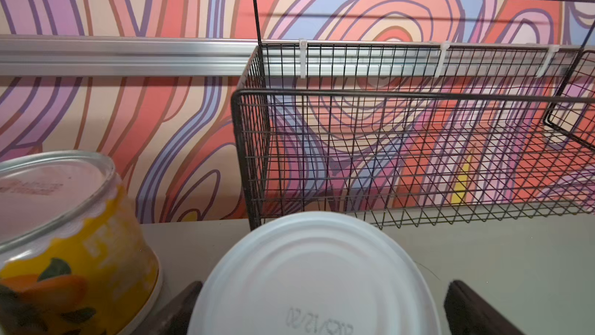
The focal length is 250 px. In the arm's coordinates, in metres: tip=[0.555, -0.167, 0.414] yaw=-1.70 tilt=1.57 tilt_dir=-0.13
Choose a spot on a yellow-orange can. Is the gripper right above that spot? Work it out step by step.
Yellow-orange can: pixel (60, 245)
Where the gripper would land: (325, 298)
Error right in the picture ≈ -0.098 m
Error up in the picture ≈ 0.006 m
Picture right, in the arm's axes = (cos(yaw), sin(yaw)) = (cos(-1.70), sin(-1.70)) = (-0.129, -0.992)
Picture up, in the arm's axes = (-sin(yaw), cos(yaw)) = (0.992, -0.129)
Move = error right · picture right + error up · picture up = -0.098 · (-0.129, -0.992) + 0.006 · (0.992, -0.129) = (0.019, 0.096) m
Target = tip + move = (0.555, -0.167) + (0.019, 0.096) = (0.574, -0.071) m
Distance to move = √(0.019² + 0.096²) = 0.098 m
Lined up (within 0.02 m)? 0.098 ≥ 0.02, so no
